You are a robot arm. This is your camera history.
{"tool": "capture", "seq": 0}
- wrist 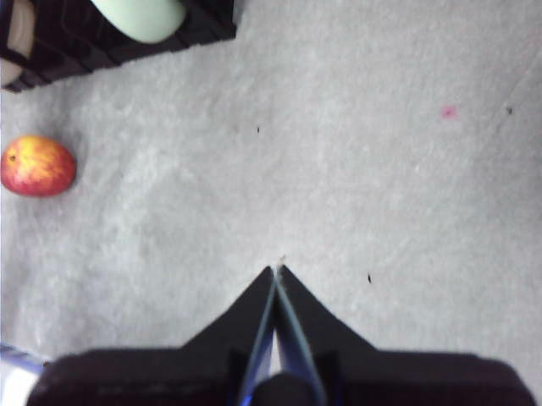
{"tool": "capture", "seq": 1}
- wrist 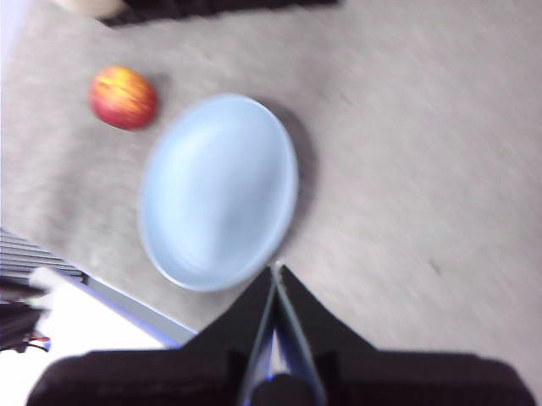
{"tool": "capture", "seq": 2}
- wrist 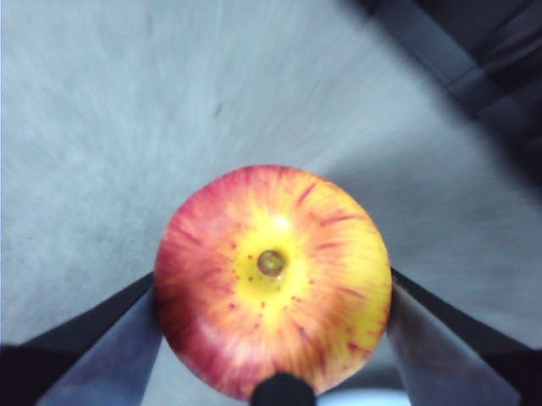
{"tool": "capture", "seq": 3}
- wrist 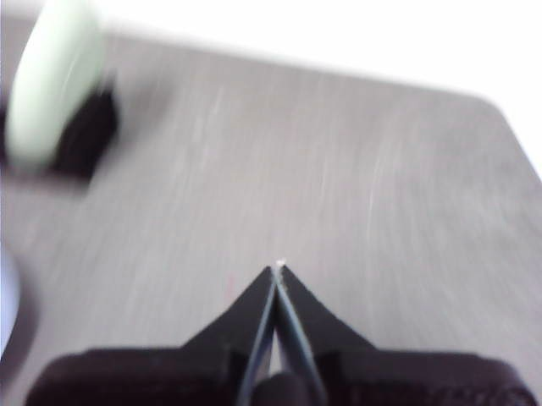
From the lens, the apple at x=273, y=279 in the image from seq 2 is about 9.9 cm away.
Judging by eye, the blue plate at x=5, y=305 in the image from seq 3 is 35.0 cm from the camera.
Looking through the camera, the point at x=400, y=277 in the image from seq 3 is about 44.1 cm away.
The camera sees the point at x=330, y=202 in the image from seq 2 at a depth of 10.6 cm.
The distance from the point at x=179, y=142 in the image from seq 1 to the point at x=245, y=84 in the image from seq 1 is 10.1 cm.
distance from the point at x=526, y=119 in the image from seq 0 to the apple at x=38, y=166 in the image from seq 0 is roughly 45.8 cm
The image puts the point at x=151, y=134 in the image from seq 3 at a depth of 53.6 cm.
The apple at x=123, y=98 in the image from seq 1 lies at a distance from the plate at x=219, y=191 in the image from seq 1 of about 16.5 cm.
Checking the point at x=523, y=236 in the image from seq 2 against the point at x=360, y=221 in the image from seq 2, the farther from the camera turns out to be the point at x=523, y=236 in the image from seq 2.
